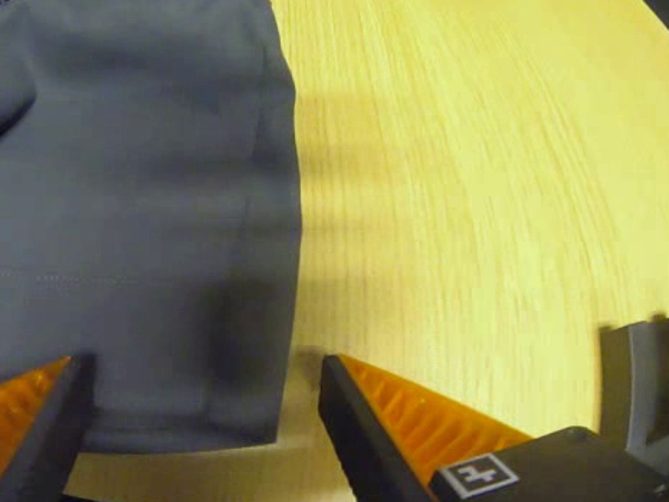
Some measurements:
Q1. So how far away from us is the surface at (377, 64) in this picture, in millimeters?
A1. Approx. 227 millimeters.

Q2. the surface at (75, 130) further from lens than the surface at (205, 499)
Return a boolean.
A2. True

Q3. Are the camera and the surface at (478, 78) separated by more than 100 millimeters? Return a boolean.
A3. True

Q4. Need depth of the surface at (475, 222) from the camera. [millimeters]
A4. Approx. 195 millimeters.

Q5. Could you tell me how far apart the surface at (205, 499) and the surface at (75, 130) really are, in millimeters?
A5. Approx. 181 millimeters.

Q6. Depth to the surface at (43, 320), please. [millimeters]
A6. Approx. 144 millimeters.

